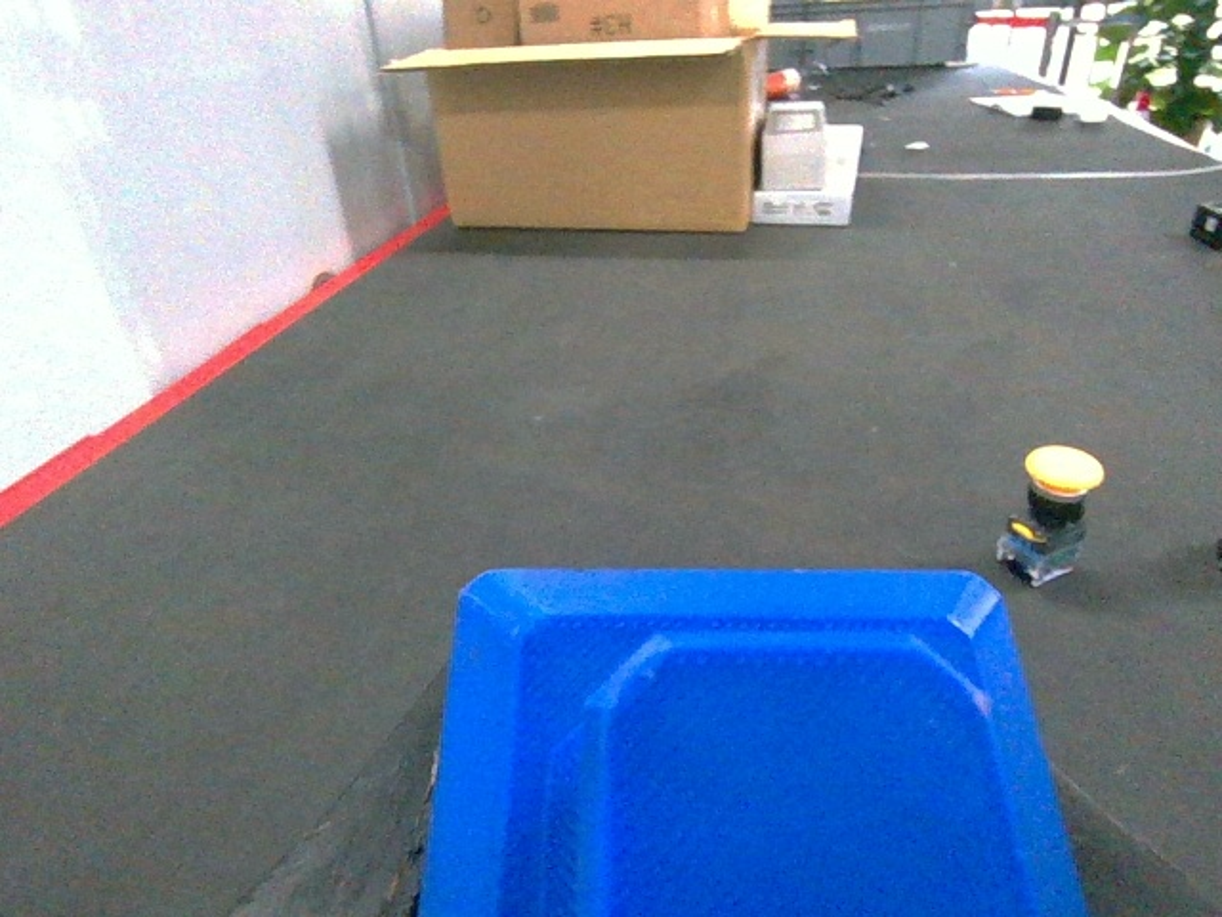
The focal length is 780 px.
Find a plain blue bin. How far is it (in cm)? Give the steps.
Position in the image: (676, 744)
Opposite edges: (443, 743), (1037, 743)
Size in pixels = 1037 − 443 = 594 px
True size ≈ 5.0 cm
Depth = focal length × true size ÷ size in pixels = 780 × 5.0 ÷ 594 = 6.6 cm
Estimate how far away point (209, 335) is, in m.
0.866
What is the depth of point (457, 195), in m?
1.169
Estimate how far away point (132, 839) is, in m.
0.369
